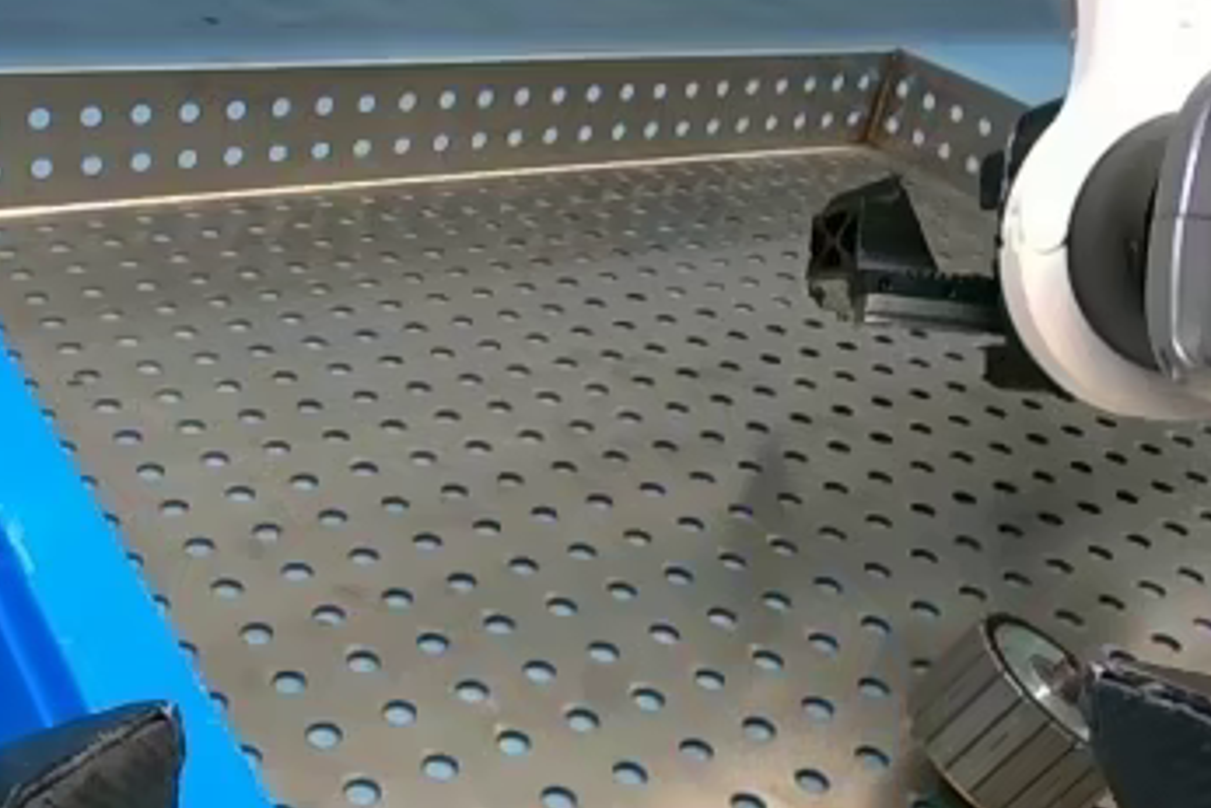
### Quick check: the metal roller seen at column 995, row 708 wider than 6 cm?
No.

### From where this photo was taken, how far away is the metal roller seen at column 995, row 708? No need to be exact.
Close to 25 cm.

